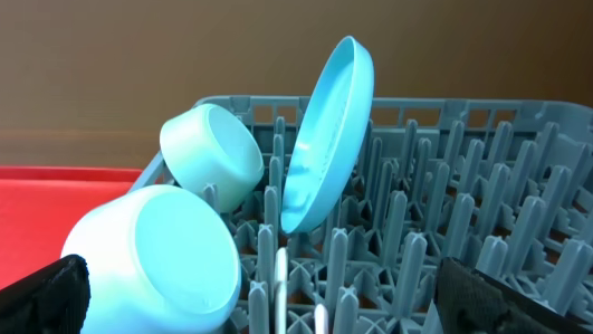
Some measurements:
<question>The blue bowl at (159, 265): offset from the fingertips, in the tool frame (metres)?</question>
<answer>left by 0.059m, down by 0.080m, forward by 0.087m</answer>
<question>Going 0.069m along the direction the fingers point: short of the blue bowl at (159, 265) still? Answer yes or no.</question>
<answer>yes</answer>
